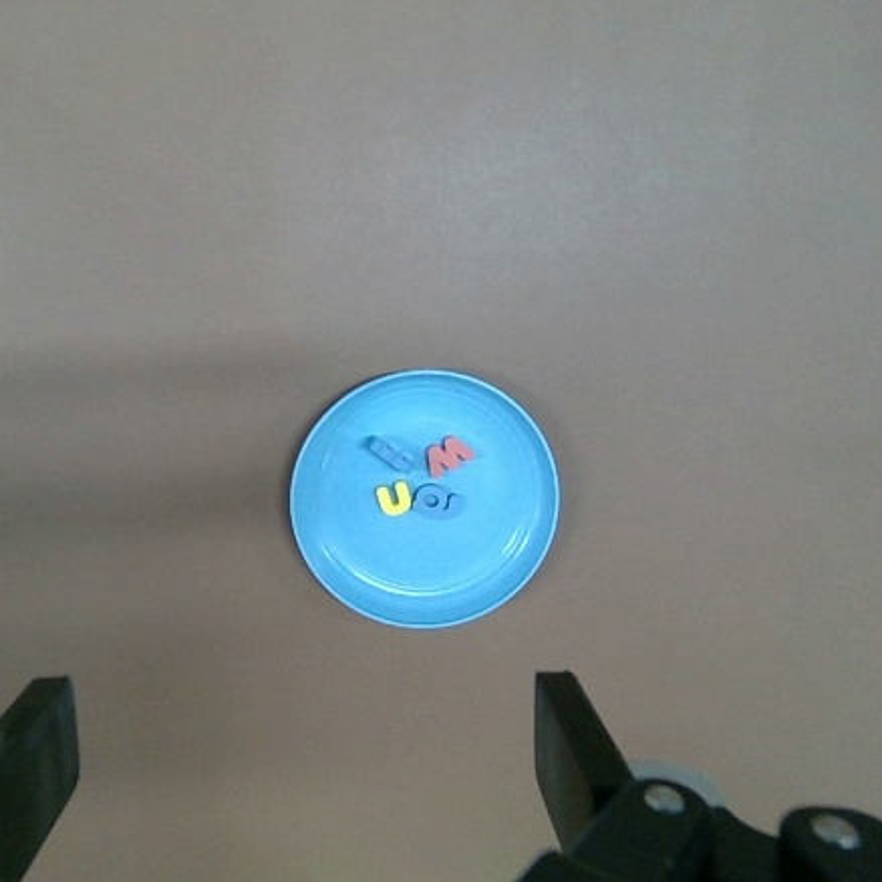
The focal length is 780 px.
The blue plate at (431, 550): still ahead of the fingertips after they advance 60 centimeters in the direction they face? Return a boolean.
false

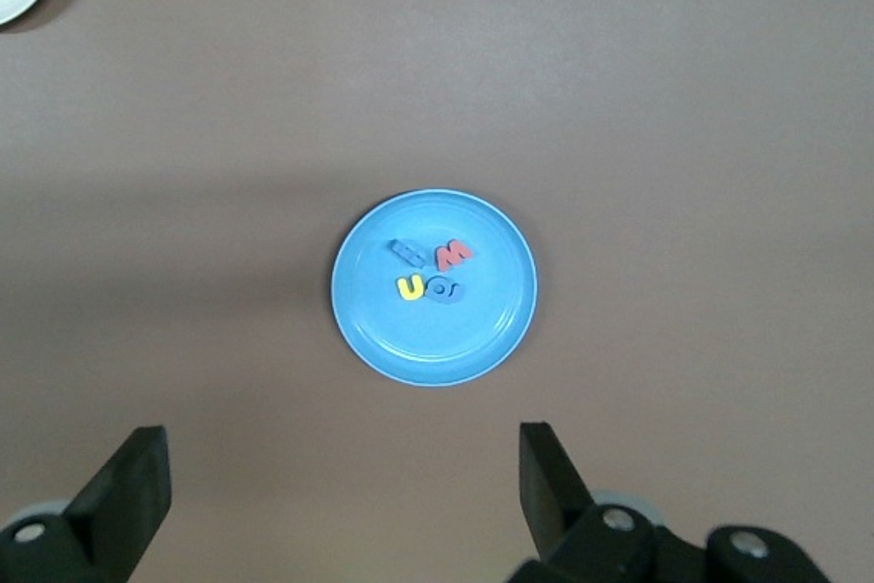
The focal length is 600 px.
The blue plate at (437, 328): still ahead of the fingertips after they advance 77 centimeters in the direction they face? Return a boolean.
false

